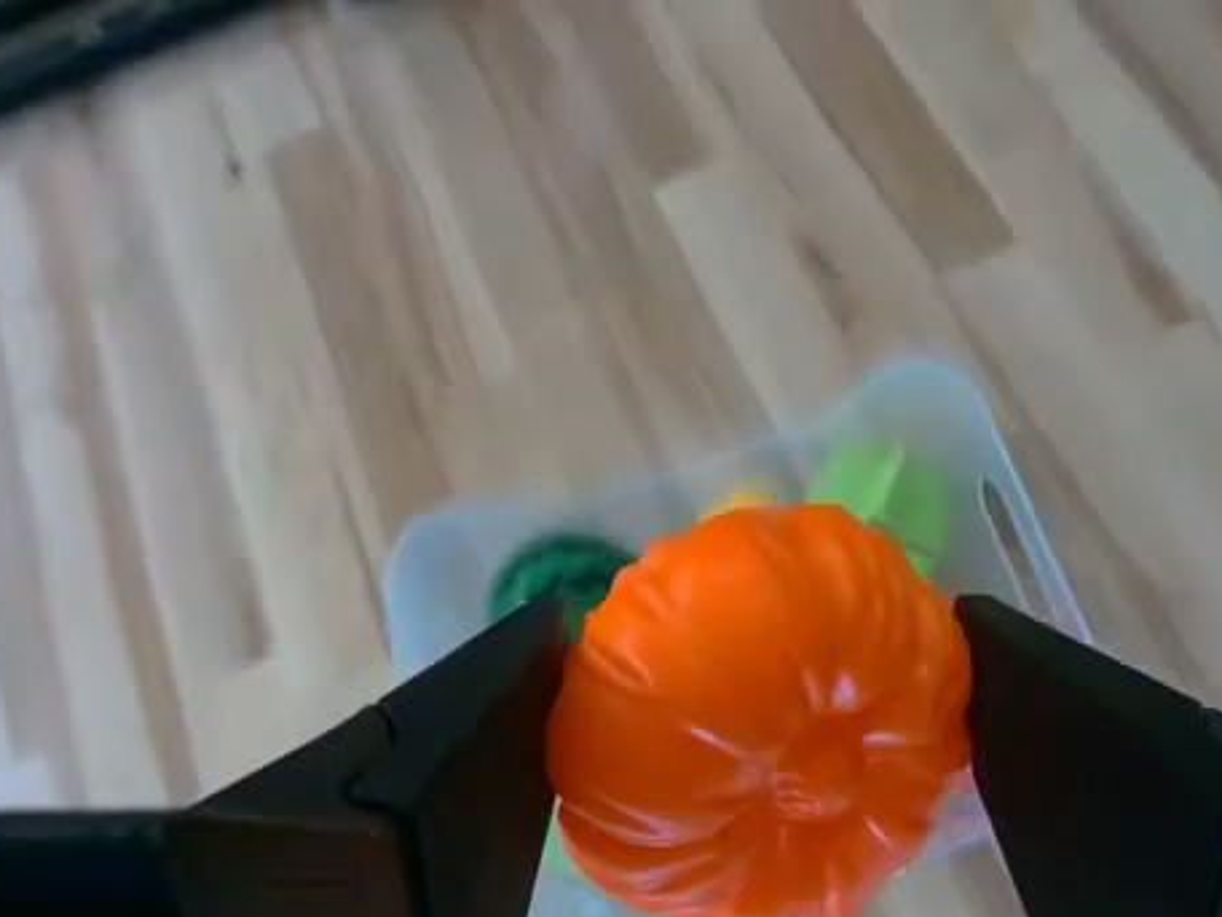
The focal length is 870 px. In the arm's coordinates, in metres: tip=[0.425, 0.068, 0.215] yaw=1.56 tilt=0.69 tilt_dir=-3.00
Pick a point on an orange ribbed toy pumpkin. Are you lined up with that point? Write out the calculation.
Orange ribbed toy pumpkin: pixel (757, 722)
Going straight down, the gripper lands at: (777, 640)
Offset right in the picture ≈ -0.001 m
Offset up in the picture ≈ -0.012 m
Picture right, in the arm's axes = (cos(yaw), sin(yaw)) = (cos(1.56), sin(1.56)) = (0.011, 1.000)
Picture up, in the arm's axes = (-sin(yaw), cos(yaw)) = (-1.000, 0.011)
Move = offset right * picture right + offset up * picture up = -0.001 * (0.011, 1.000) + (-0.012) * (-1.000, 0.011) = (0.012, -0.001) m
Target = tip + move = (0.425, 0.068) + (0.012, -0.001) = (0.437, 0.067) m
Distance to move = sqrt(0.012^2 + (-0.001)^2) = 0.012 m
Lined up (within 0.02 m)? 0.012 < 0.02, so yes
